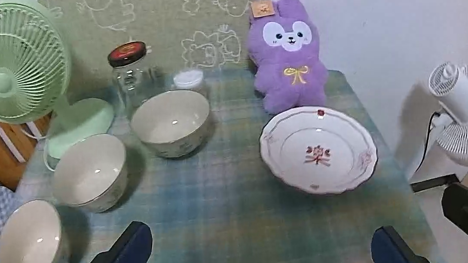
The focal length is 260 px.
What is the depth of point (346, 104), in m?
0.50
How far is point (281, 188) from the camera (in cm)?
36.7
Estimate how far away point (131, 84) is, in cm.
39.5
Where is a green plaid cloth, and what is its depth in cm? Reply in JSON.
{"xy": [246, 250], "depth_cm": 30.4}
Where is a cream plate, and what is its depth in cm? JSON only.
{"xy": [316, 149], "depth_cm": 41.1}
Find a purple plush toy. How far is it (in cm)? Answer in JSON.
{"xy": [282, 41], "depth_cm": 43.3}
